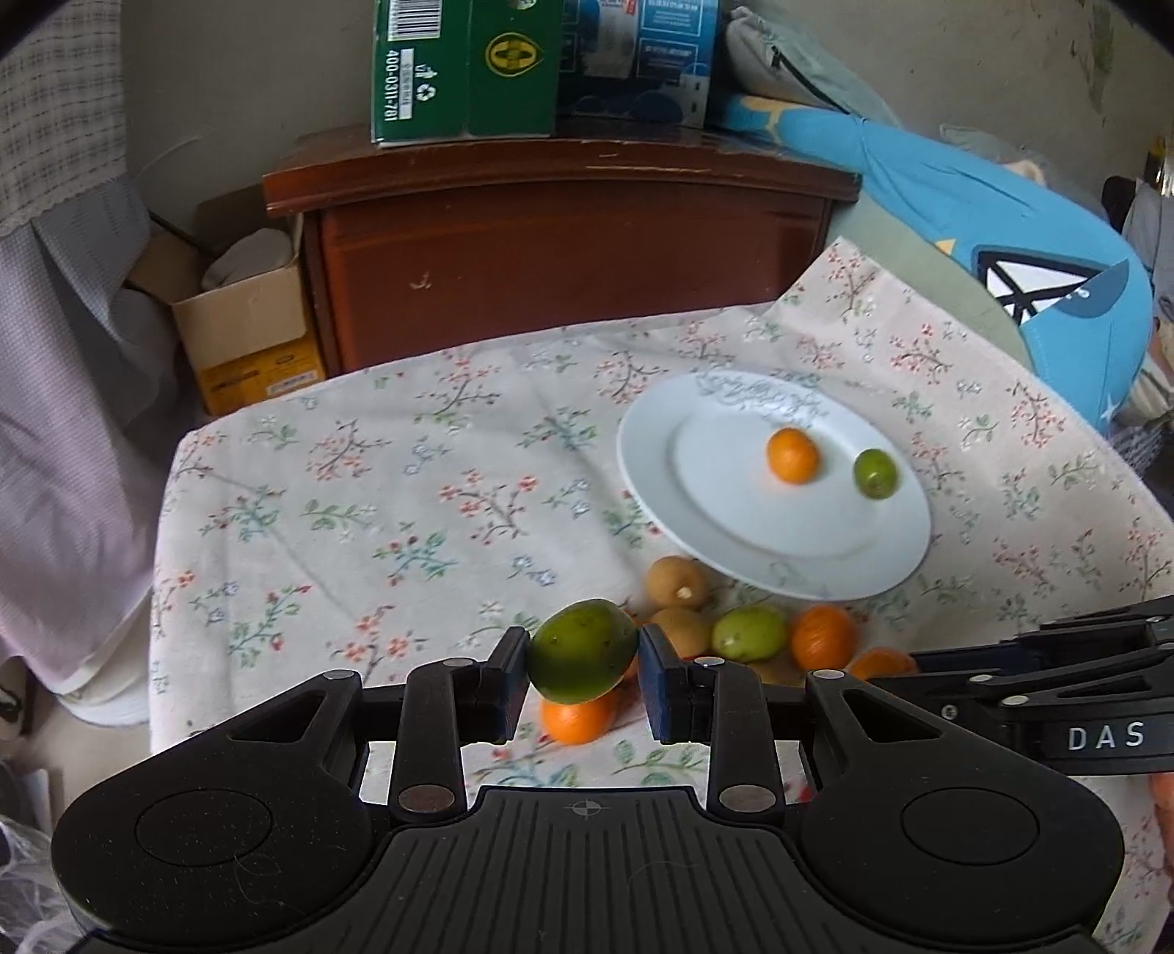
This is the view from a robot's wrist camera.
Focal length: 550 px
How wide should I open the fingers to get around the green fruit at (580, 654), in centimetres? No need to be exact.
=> 3 cm
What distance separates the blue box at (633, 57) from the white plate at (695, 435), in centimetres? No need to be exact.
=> 45 cm
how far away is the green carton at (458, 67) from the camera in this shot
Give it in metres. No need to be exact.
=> 0.24 m
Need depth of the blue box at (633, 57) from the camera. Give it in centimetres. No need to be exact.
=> 44 cm
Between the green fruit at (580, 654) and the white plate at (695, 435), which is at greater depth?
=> The white plate
